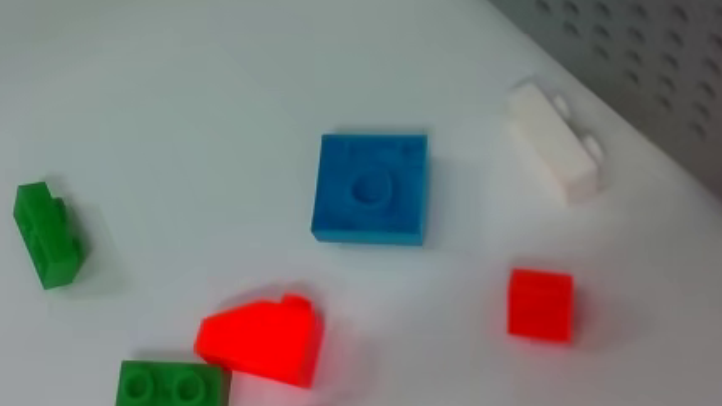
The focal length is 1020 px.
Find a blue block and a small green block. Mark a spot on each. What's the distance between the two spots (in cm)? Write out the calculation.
Blue block: at (372, 174), depth ~ 30.3 cm
Small green block: at (157, 391), depth ~ 29.4 cm
Offset across the image ~ 8.9 cm
Depth offset = 30.3 - 29.4 = 0.9 cm
Distance = sqrt(offset across the image**2 + depth offset**2) = sqrt(8.9**2 + 0.9**2) = 8.9 cm
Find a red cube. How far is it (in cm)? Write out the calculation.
Location: (541, 295)
Edge pixels: (541, 272), (541, 339)
Apparent size = 339 - 272 = 67 px
Real size ~ 1.8 cm
Depth = focal length * real size / apparent size = 1020 * 1.8 / 67 = 27.4 cm
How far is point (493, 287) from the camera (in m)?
0.29
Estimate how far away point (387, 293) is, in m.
0.30
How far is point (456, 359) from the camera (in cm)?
28.2
